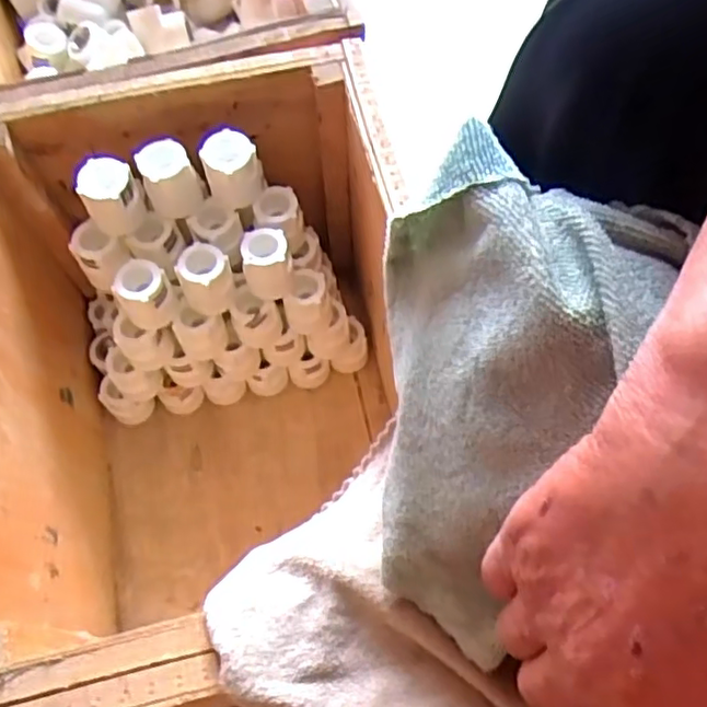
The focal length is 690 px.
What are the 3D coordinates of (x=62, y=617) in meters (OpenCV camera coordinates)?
(-0.201, 0.183, 0.477)

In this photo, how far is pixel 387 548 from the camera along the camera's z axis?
0.308 m

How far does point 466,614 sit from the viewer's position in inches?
11.54

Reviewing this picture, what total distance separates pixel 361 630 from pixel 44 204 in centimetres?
43.8

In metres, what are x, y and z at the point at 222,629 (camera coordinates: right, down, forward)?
(-0.064, 0.135, 0.337)

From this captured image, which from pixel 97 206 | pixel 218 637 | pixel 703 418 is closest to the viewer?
pixel 703 418

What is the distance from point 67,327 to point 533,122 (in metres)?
0.494

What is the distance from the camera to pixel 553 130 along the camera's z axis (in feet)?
0.927

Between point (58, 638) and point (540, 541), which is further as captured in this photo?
point (58, 638)

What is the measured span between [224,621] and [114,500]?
1.157 feet

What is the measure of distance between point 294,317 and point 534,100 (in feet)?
1.164

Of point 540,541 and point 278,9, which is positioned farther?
point 278,9

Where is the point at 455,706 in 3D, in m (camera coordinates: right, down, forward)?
(0.046, 0.158, 0.307)

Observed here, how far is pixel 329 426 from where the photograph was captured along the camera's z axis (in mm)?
676

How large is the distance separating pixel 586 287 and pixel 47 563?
418mm

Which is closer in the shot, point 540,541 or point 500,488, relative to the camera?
point 540,541

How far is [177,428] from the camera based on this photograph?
27.03 inches

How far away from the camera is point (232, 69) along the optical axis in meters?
0.543

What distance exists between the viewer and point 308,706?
0.327 m

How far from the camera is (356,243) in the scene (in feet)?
2.207

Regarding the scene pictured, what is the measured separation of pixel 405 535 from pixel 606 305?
132 mm

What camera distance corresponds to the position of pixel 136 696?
13.18 inches

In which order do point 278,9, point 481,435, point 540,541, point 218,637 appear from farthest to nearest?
point 278,9, point 218,637, point 481,435, point 540,541
